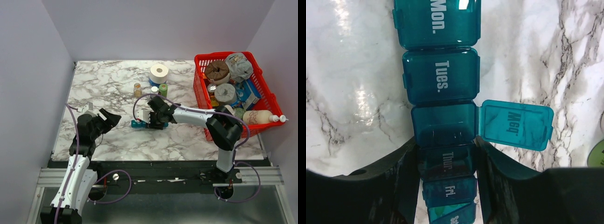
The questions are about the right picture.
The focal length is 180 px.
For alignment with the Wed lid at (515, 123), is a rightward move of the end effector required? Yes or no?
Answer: yes
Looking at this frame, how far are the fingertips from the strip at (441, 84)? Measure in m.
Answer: approximately 0.062 m
